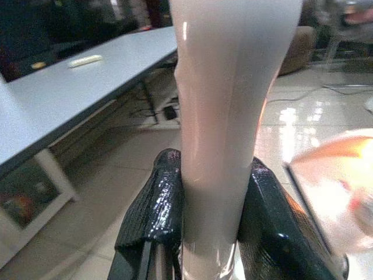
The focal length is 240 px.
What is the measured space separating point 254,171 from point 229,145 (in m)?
0.02

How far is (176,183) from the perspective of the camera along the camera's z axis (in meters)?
0.07

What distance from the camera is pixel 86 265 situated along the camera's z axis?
35.36 inches

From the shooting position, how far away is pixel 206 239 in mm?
78

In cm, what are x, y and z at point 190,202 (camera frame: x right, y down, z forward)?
(0.1, 1.9, 7.2)

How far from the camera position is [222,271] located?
9.0 centimetres

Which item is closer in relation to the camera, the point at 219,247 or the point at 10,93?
the point at 219,247

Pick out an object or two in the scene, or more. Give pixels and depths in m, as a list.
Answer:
- broom handle (224, 133): 0.058 m

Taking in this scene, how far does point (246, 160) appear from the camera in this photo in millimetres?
64

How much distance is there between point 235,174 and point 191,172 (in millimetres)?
12

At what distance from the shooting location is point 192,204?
7.2 centimetres

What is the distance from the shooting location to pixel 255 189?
0.237 feet

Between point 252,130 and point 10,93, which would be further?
point 10,93

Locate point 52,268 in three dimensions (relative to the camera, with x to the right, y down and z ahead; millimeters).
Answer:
(-525, 497, 916)

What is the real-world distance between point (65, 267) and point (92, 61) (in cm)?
80.5

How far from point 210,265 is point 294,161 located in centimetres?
53.9

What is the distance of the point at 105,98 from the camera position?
56.9cm
